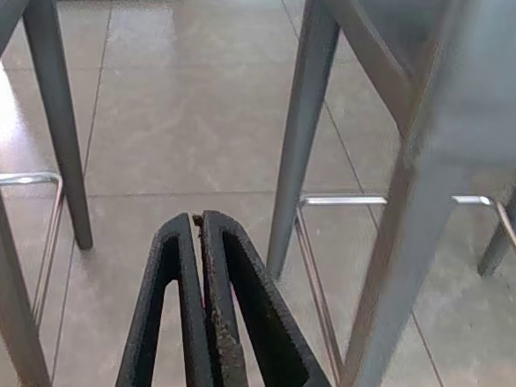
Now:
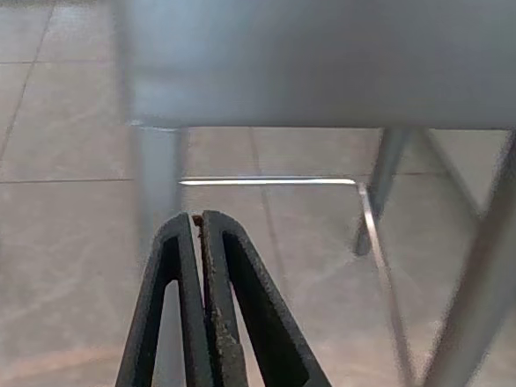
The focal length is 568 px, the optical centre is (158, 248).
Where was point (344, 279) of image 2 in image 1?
[474, 301]
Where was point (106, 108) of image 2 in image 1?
[187, 117]
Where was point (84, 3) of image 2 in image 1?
[141, 6]
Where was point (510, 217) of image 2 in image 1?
out of view
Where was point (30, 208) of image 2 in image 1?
[127, 224]
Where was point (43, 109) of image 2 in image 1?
[121, 118]
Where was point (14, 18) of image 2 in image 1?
[74, 23]
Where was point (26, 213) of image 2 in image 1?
[124, 229]
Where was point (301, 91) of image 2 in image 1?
out of view
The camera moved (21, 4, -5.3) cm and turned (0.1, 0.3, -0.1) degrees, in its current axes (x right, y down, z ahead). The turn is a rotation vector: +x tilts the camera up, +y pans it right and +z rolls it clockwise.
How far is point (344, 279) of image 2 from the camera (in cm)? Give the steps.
Match in image 1: (474, 301)
Lens distortion: small
Without the rotation = (474, 301) rotated by (-0.1, -0.3, 0.1) degrees = (470, 302)
Shift in x = 470 - 344 = 126 px
Pixels from centre = 470 - 158 = 312 px
Depth = (focal length · move right - pixels from centre · move ahead) / shift = (568 · 21 - 312 · (-5.3)) / 126 = (11928 - (-1653.6)) / 126 = 13581.6 / 126 = 107.8 cm
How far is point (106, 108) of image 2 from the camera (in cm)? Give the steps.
Match in image 1: (187, 117)
Lens distortion: small
Without the rotation = (187, 117) rotated by (-0.1, -0.3, 0.1) degrees = (184, 118)
Shift in x = 184 - 106 = 78 px
Pixels from centre = 184 - 158 = 26 px
Depth = (focal length · move right - pixels from centre · move ahead) / shift = (568 · 21 - 26 · (-5.3)) / 78 = (11928 - (-137.8)) / 78 = 12065.8 / 78 = 154.7 cm
